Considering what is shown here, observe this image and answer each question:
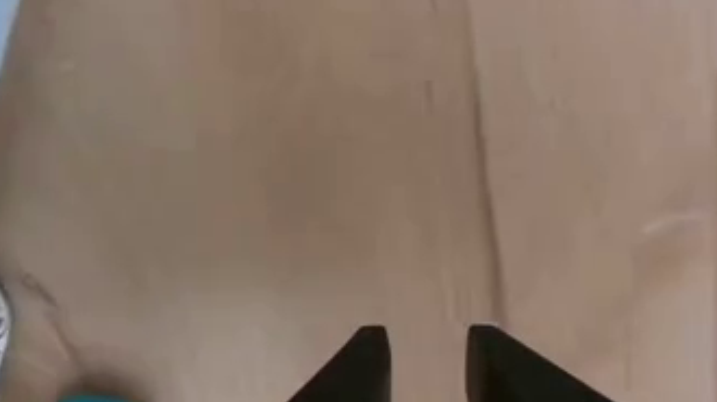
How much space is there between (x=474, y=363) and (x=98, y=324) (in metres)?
0.06

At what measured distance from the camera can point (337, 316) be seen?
0.13 metres

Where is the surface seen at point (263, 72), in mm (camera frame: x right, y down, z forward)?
(-15, -20, 114)

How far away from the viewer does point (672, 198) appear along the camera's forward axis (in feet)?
0.45

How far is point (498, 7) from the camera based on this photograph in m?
0.12

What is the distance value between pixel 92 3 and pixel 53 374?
0.204ft

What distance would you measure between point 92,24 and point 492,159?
0.07 metres

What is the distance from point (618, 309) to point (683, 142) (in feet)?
0.12

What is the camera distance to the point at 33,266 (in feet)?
0.38

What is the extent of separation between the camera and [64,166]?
0.366 ft

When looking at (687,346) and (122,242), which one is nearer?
(122,242)

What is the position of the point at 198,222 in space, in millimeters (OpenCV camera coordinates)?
(-27, 4, 118)

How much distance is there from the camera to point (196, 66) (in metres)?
0.11

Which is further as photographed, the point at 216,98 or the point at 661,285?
the point at 661,285

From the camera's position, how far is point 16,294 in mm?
115

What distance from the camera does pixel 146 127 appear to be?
11.2 centimetres

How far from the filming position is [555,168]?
0.13 meters

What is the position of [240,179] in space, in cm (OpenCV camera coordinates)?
(-2.0, -0.3, 11.8)

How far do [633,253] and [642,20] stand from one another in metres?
0.04

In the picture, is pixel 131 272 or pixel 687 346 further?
pixel 687 346
